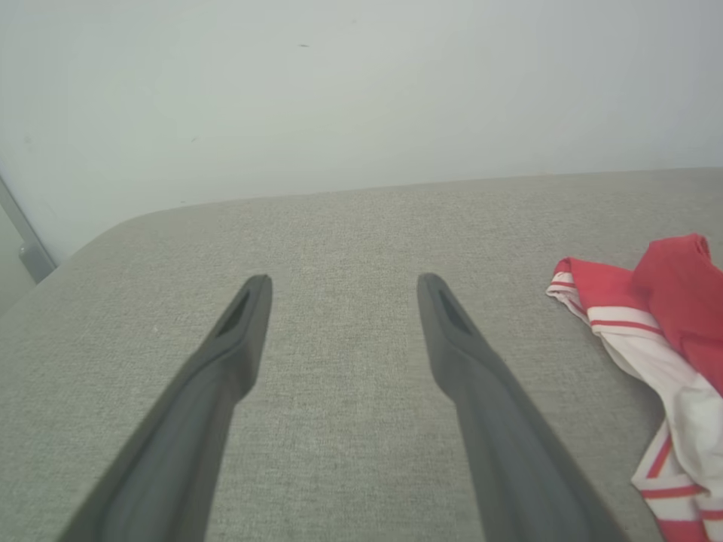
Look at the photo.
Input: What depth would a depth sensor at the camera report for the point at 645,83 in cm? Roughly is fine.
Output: 53
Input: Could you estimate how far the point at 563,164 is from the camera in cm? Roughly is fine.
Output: 61
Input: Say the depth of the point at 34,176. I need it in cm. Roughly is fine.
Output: 66
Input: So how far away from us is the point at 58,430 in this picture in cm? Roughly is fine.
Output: 22
